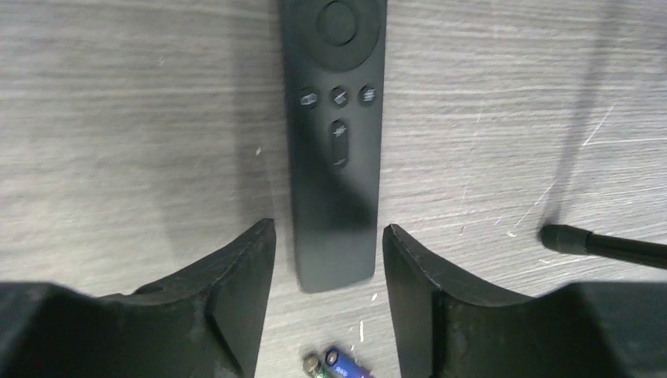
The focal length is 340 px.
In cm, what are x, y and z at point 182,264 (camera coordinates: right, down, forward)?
(-6.6, 3.2, 14.7)

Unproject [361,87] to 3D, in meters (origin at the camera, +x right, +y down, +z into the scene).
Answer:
(0.010, -0.039, 0.131)

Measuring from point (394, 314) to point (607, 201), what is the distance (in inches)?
8.07

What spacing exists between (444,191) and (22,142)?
0.580 ft

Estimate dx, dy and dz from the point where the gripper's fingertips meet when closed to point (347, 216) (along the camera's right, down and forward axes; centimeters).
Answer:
(0.8, -0.5, 0.3)

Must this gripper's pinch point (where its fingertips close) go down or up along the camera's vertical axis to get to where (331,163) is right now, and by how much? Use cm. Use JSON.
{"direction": "up", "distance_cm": 2.8}

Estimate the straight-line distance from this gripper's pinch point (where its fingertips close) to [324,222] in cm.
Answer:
0.3

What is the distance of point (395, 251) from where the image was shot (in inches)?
4.60

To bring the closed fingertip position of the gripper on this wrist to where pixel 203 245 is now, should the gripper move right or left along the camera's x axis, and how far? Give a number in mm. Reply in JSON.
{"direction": "left", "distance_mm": 54}

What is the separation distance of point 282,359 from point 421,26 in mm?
182

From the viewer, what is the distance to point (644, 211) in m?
0.254

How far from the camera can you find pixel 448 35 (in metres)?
0.147

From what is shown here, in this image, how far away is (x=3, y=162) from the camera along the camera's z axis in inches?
4.41

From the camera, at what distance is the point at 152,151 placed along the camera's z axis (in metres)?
0.126

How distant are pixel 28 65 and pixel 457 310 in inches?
5.46

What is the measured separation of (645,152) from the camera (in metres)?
0.226

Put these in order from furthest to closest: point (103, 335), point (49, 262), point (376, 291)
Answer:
point (376, 291) → point (49, 262) → point (103, 335)

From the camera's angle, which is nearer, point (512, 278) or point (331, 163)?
point (331, 163)

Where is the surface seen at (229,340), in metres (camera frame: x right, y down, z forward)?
(-0.026, 0.037, 0.084)

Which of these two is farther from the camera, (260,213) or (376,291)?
(376,291)

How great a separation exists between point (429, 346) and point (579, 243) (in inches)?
6.99

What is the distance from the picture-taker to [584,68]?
0.180 m

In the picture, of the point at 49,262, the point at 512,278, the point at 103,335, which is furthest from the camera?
the point at 512,278

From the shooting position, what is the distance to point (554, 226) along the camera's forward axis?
21.6cm

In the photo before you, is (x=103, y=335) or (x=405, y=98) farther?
(x=405, y=98)

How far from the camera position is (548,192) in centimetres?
20.9

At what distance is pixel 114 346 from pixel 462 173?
0.169 meters
